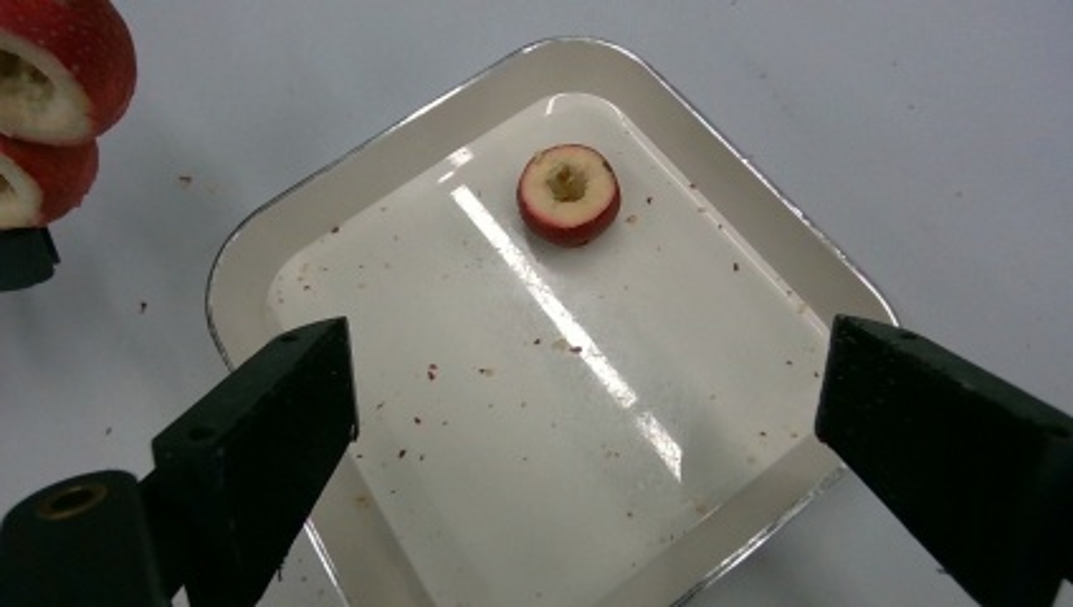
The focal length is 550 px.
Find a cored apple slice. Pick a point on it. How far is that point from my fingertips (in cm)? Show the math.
Where the fingertips would meet: pixel (579, 335), depth: about 11.2 cm
Cored apple slice: pixel (46, 170), depth: about 9.9 cm
Ahead = object depth - fingertip depth = 9.9 - 11.2 = -1.3 cm
Right of the fingertips: about -9.7 cm
Down from the fingertips: about -3.1 cm
Total distance = sqrt(ahead^2 + right^2 + down^2) = sqrt((-1.3)^2 + (-9.7)^2 + (-3.1)^2) = 10.3 cm
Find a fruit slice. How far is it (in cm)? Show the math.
Pixel: (568, 183)
Edge pixels: (532, 158), (604, 229)
Span in the image = sqrt((604 - 532)^2 + (229 - 158)^2) = 101 px
True span: about 2.9 cm
Distance from the camera = focal length * true span / span in the image = 550 * 2.9 / 101 = 15.8 cm
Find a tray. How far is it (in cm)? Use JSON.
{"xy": [585, 456], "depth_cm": 14.7}
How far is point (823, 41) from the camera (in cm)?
19.1
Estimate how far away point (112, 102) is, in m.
0.092
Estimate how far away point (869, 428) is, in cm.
8.3
